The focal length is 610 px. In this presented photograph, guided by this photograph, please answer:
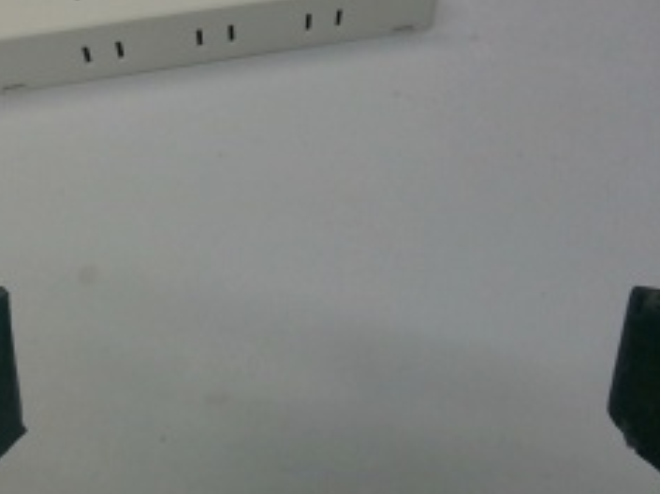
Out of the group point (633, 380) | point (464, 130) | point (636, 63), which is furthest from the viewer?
point (636, 63)

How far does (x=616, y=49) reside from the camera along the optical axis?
0.268 meters

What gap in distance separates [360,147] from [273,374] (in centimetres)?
9.4

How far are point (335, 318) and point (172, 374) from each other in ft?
0.164

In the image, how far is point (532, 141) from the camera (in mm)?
232

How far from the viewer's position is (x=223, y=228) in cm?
19.7

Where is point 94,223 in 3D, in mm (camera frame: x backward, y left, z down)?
(-194, 78, -8)

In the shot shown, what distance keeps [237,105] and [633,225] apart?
0.469 ft

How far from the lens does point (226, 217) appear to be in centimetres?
20.0

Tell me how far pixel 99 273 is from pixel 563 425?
5.49 inches

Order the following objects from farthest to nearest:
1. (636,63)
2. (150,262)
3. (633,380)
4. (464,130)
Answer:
1. (636,63)
2. (464,130)
3. (150,262)
4. (633,380)

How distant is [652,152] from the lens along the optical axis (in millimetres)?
233

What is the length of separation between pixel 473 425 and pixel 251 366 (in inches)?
2.43

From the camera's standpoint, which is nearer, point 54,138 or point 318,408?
point 318,408

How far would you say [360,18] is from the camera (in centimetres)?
25.2

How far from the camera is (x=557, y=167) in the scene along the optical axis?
225 mm

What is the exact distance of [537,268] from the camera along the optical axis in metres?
0.199

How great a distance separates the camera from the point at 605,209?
0.707ft

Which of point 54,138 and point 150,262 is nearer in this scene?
point 150,262

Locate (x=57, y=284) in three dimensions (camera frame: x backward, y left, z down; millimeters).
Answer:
(-179, 84, 12)

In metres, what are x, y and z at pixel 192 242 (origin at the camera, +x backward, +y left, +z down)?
(-0.193, 0.044, -0.001)

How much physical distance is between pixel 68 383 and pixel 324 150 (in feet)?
0.386

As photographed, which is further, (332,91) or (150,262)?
(332,91)
